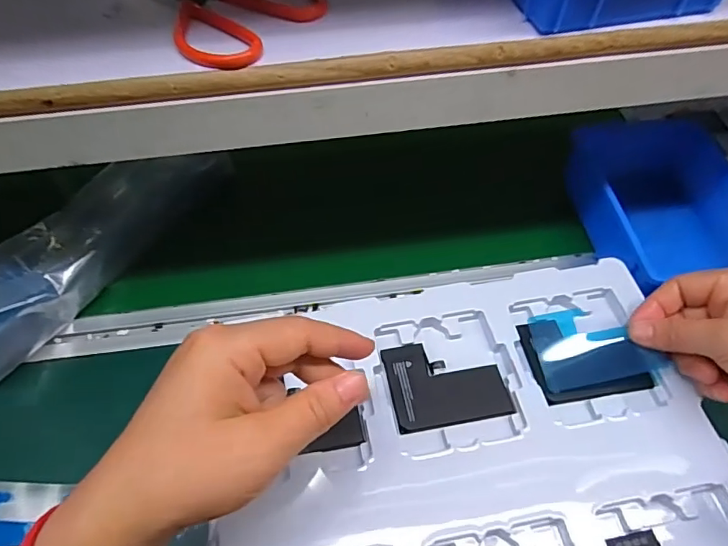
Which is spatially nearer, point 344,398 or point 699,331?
point 344,398

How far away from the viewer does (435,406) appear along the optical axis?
329mm

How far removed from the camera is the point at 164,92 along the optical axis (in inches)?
11.31

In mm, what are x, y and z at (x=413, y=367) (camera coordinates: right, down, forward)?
(33, 65, 342)

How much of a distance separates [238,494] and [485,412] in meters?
0.187

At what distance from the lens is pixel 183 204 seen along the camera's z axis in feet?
1.745

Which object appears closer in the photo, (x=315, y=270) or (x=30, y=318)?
(x=30, y=318)

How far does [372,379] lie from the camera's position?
334 mm

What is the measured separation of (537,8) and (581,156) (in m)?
0.238

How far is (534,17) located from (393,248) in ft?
1.411

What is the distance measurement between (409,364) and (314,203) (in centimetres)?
36.3

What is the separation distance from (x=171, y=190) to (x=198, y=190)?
0.033 m

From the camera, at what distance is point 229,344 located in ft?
0.670

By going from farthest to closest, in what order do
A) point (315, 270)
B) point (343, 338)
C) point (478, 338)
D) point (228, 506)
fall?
point (315, 270) > point (478, 338) > point (343, 338) > point (228, 506)

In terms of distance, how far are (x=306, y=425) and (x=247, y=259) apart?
1.428 ft

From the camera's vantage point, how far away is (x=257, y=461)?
0.193m

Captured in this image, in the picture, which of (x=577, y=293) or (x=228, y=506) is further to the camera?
(x=577, y=293)

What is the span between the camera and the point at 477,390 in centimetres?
33.6

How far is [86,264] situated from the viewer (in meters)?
0.451

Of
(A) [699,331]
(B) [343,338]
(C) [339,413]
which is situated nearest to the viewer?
(C) [339,413]

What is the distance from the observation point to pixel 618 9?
0.991 feet

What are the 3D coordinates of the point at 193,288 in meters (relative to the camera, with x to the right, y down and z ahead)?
(-0.198, 0.019, 0.570)

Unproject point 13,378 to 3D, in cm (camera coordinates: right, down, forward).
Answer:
(-30.7, 9.3, 42.4)
